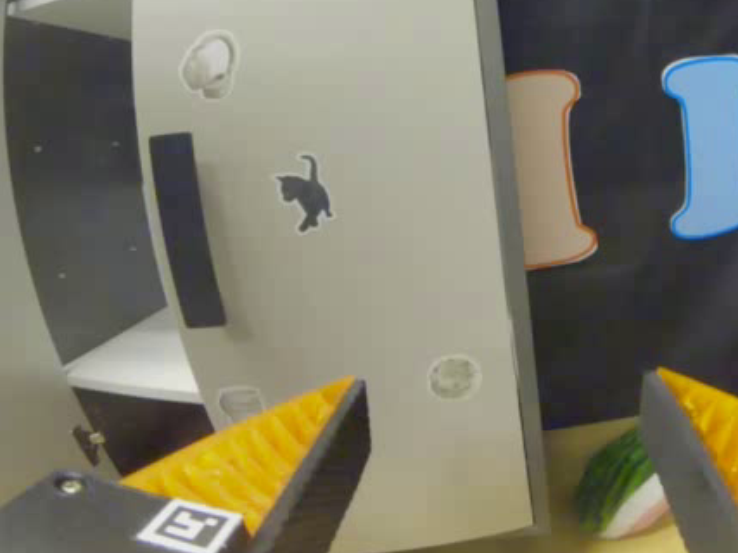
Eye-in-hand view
What depth would a depth sensor at the camera report for point column 50, row 94 (millimeters)? Digits only.
Answer: 538
ok so point column 666, row 80 and point column 464, row 83, which one is further away from the camera in this shot
Answer: point column 666, row 80
distance camera point column 42, row 242
Give it in millimeters. Digits only.
Answer: 543
Guess how far point column 158, row 206 is from the lens. Give it in millimeters. Digits only.
Answer: 351
how far away is point column 370, row 190 from the camera in this shot
Give it in millimeters. Digits only.
Answer: 393
